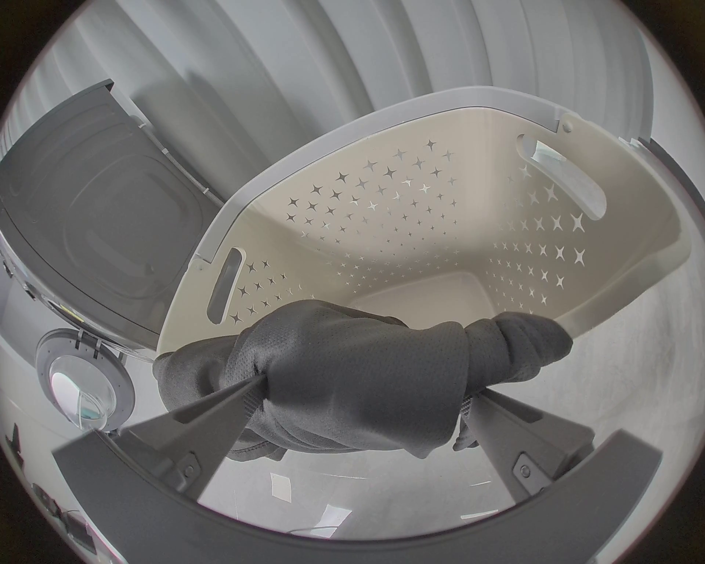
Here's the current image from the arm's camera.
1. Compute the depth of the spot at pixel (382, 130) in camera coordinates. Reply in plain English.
Roughly 189 millimetres.
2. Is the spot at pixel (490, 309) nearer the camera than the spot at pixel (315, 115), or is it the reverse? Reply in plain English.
The spot at pixel (490, 309) is closer.
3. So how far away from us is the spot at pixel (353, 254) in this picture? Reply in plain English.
362 millimetres.
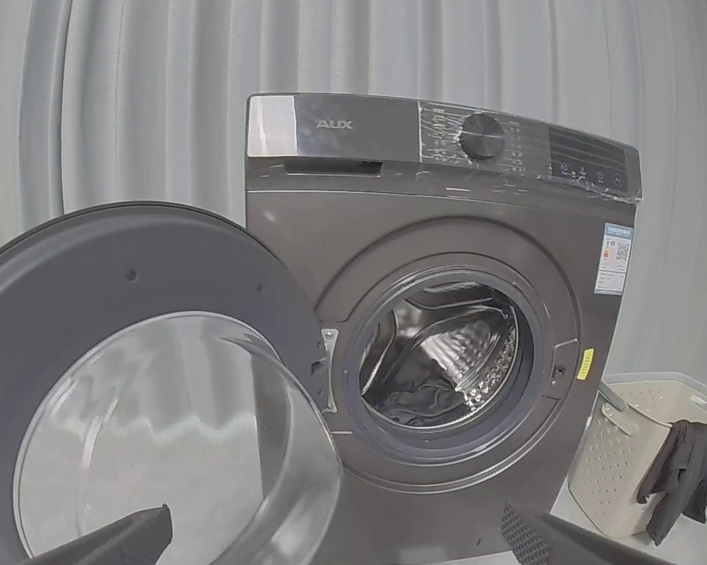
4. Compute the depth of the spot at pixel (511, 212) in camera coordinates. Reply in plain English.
Roughly 468 millimetres.
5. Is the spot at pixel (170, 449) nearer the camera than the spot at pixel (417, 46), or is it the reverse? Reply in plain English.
The spot at pixel (170, 449) is closer.
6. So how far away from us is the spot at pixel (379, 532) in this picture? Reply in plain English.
563 millimetres.
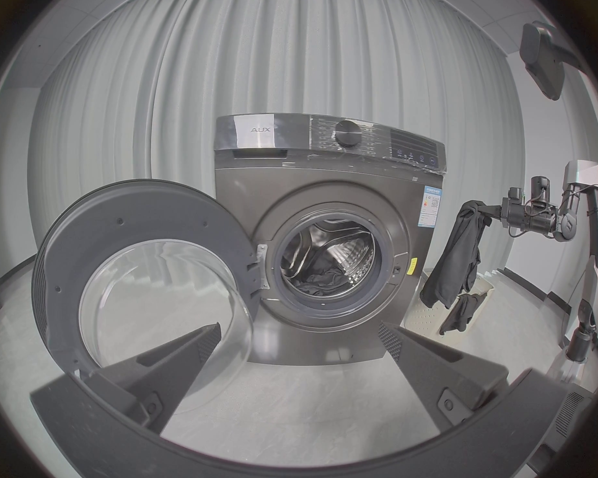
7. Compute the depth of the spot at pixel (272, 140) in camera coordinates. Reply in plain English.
Roughly 325 millimetres.
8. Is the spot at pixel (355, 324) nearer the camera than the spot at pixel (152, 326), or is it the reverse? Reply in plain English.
The spot at pixel (152, 326) is closer.
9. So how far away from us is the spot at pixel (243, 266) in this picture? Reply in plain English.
350 millimetres.
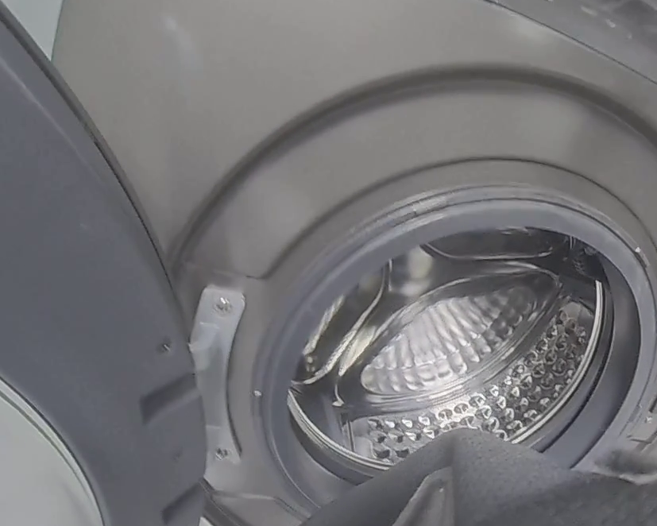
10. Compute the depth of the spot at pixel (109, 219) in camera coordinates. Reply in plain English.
Roughly 149 millimetres.
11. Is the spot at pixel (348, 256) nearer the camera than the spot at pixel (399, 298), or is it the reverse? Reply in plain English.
The spot at pixel (348, 256) is closer.
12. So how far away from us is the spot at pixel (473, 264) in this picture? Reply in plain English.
555 millimetres.
